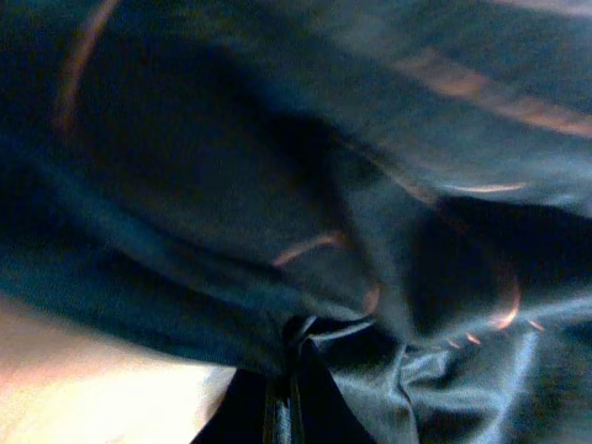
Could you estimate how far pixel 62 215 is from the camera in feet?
0.270

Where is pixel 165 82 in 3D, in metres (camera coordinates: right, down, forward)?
(-0.026, -0.027, 0.077)

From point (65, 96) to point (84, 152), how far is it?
1.1 cm

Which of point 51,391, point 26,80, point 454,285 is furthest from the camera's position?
point 454,285

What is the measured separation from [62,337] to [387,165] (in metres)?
0.087

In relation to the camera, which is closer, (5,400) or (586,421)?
(5,400)

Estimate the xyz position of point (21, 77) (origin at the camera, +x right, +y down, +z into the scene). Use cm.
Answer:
(-4.9, -2.6, 6.9)

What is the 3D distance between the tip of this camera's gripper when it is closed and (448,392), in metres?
0.070

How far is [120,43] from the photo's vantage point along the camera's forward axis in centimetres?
7.1

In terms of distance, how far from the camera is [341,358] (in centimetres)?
11.3

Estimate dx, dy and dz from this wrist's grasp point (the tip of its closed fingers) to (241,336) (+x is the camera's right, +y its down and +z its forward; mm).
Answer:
(-9, -7, 0)

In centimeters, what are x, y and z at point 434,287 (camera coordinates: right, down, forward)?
(4.0, 1.9, 11.7)

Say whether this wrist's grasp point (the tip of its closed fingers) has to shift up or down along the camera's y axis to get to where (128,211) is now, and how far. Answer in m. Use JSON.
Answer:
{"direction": "up", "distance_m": 0.037}

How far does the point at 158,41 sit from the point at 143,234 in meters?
0.040

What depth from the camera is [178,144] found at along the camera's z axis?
8.2 cm

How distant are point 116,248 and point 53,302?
0.019 m

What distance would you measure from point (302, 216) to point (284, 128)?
21 mm

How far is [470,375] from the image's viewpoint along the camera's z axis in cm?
13.5

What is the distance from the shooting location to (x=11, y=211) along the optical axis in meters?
0.078

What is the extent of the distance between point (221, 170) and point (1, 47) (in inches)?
1.73

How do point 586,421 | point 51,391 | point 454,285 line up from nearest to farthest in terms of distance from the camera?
point 51,391 → point 454,285 → point 586,421

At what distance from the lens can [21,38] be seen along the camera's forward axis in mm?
65

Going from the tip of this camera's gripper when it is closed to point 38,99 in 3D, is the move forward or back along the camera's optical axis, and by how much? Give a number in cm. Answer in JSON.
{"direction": "back", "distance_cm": 2.4}

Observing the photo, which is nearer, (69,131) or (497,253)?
(69,131)

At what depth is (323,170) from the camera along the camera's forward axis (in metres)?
0.096

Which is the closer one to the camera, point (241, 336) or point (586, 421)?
point (241, 336)

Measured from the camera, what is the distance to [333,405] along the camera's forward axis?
0.062m
